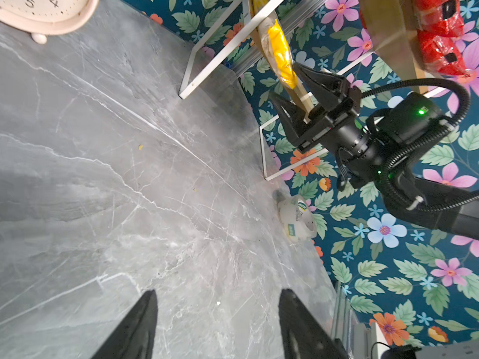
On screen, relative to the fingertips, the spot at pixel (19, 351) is lower.
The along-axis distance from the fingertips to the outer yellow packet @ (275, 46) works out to 26.6 centimeters.
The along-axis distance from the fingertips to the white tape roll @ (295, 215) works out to 35.2 centimeters.
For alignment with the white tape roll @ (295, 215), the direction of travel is right.
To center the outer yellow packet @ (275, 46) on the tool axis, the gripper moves 7.6 centimeters right and 10.3 centimeters up.
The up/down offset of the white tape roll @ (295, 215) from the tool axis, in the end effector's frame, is 21.2 centimeters down.
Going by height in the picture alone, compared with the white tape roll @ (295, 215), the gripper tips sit lower.
